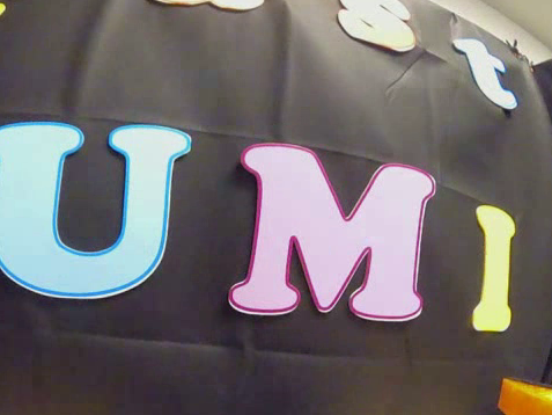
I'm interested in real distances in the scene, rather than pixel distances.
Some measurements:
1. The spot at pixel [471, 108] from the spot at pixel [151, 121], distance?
803 mm
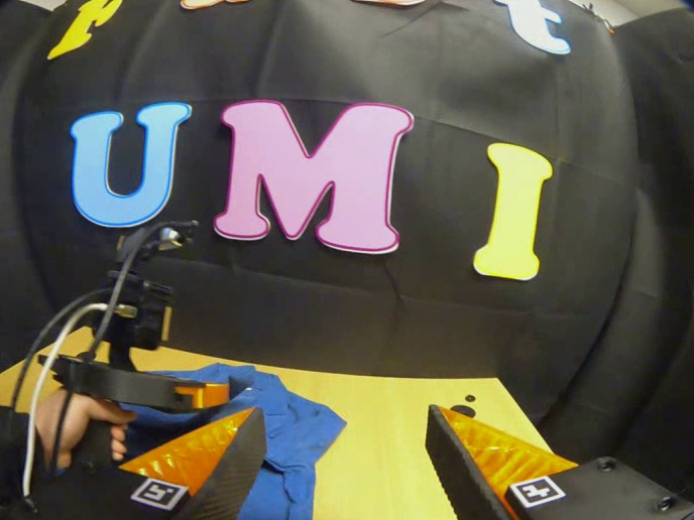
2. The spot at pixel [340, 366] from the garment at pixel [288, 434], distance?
262 mm
